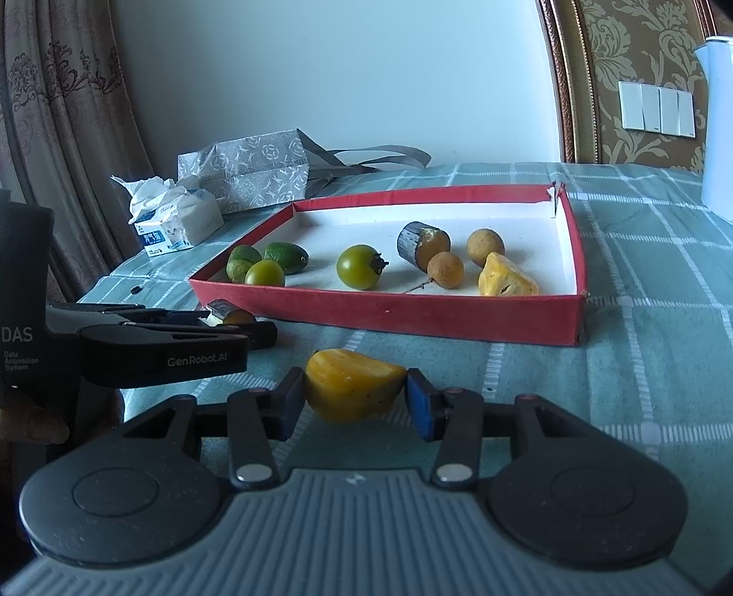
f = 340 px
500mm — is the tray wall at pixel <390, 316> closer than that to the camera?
yep
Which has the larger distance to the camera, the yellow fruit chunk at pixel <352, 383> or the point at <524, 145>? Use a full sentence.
In this photo, of the yellow fruit chunk at pixel <352, 383> and the point at <524, 145>, the more distant one is the point at <524, 145>.
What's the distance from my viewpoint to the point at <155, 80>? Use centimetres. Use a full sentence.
Along the camera's viewing axis, the point at <155, 80> is 83.7cm out.
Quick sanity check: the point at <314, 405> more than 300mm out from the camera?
nope
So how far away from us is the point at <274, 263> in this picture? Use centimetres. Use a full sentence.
The point at <274, 263> sits 27.7cm from the camera.
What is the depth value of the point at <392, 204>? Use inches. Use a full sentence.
The point at <392, 204> is at a depth of 14.5in.
